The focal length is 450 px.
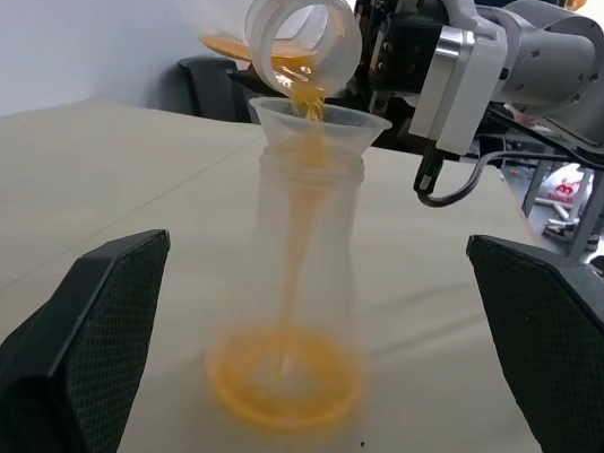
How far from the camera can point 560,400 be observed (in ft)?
0.226

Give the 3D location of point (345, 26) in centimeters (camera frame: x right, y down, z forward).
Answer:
(1.9, -8.6, 19.1)

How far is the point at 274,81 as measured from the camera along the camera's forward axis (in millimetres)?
199

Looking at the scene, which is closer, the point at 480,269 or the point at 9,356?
the point at 9,356

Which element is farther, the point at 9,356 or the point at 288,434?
the point at 288,434

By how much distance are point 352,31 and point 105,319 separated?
0.549 feet

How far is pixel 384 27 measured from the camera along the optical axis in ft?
0.649

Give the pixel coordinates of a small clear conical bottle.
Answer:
[294,286]

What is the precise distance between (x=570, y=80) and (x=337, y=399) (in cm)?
21.9

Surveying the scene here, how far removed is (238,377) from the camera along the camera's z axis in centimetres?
25.0

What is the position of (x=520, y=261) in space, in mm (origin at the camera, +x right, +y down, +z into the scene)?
(40, 6, 82)

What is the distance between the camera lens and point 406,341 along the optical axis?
0.310 meters

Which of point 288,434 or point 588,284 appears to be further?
point 288,434

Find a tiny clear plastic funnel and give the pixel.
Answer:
[319,128]

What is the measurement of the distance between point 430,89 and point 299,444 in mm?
181

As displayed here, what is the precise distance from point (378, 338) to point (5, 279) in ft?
0.900

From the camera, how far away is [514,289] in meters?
0.084

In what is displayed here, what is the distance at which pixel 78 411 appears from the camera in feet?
0.196

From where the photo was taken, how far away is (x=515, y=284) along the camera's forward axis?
8.4 centimetres
